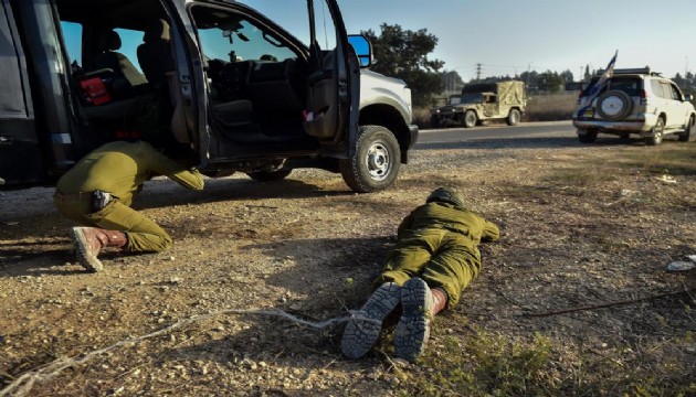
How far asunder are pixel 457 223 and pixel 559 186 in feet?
12.2

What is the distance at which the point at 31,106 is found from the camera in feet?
13.0

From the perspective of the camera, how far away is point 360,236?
14.1 feet

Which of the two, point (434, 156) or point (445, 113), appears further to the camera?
point (445, 113)

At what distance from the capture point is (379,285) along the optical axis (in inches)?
104

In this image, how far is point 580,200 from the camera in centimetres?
566

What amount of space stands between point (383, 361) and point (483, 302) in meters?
0.90

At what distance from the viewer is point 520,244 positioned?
3.99 meters

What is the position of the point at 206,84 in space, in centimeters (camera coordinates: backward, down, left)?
(-444, -98, 121)

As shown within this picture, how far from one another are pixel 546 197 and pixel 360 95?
237 cm

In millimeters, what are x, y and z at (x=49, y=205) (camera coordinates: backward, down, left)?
(-5852, 81, 3364)

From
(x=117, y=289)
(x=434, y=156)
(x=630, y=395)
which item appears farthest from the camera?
(x=434, y=156)

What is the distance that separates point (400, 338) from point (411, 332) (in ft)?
0.18

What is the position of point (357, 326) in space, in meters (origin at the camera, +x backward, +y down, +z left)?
(-2.32, 0.57, -0.04)

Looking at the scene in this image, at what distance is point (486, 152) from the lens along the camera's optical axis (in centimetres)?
1098

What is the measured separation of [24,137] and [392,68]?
30.3 metres

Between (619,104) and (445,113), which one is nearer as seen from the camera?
(619,104)

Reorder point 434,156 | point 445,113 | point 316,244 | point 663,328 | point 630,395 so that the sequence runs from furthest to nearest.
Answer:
point 445,113 → point 434,156 → point 316,244 → point 663,328 → point 630,395

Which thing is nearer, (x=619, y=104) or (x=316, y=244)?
(x=316, y=244)

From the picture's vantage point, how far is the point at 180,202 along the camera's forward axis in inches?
238

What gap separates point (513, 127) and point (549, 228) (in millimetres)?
19724

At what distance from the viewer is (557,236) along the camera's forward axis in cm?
419

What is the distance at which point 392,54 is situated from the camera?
32.8m
